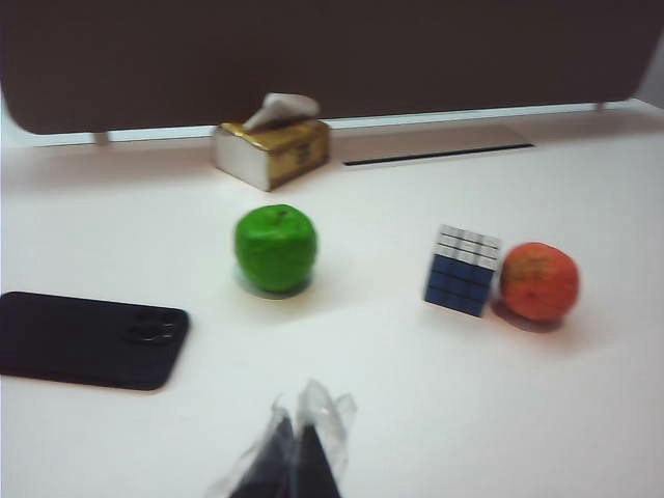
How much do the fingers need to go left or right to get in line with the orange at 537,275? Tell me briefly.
From here, 18.0 cm to the right.
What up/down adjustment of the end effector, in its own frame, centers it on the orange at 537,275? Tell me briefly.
Shift 14.2 cm down.
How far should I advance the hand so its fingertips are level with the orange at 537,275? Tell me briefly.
29.0 cm ahead.
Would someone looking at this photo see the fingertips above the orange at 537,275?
No.
